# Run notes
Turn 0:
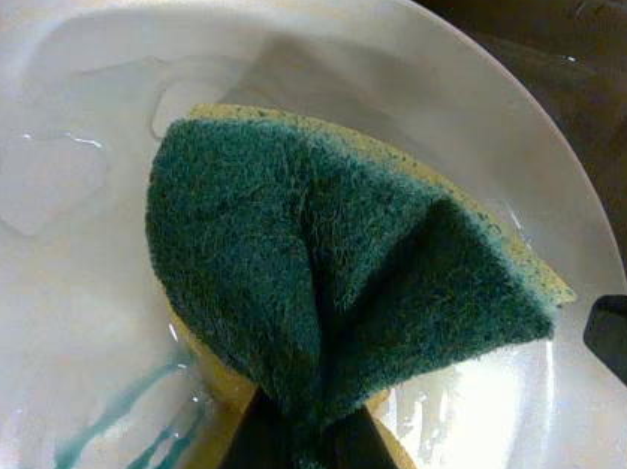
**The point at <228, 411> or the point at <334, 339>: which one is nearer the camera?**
The point at <334, 339>.

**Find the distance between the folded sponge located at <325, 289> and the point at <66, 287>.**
0.053 m.

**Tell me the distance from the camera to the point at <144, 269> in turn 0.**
0.099 m.

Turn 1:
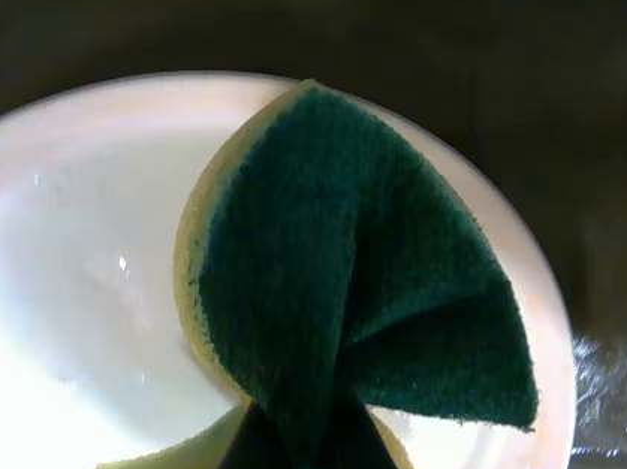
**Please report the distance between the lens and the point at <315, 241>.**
0.089 m.

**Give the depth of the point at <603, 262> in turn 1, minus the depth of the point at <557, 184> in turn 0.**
0.020 m.

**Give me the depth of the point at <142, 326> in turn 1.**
0.126 m.

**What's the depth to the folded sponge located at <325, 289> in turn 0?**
0.077 m.

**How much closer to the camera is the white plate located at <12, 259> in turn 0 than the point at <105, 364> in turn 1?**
0.036 m.

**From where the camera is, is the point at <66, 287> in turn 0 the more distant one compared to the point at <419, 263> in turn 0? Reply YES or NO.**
YES.

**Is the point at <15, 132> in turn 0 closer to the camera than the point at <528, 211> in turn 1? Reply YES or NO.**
YES.

